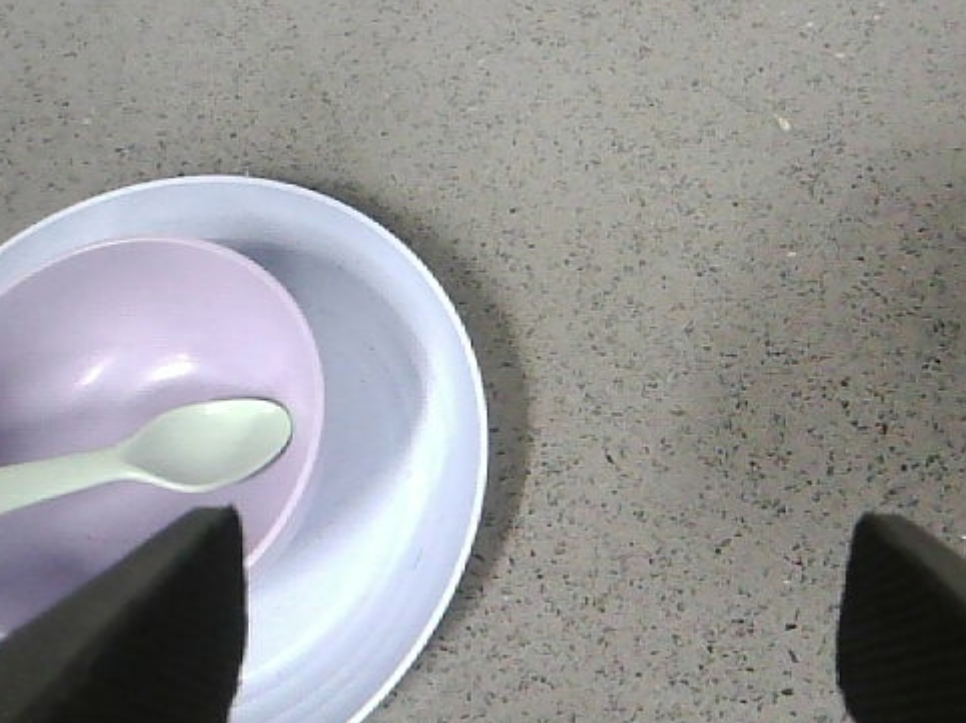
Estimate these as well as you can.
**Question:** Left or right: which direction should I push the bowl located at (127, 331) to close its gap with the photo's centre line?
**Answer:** right

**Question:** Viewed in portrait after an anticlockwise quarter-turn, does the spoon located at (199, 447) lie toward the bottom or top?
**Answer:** bottom

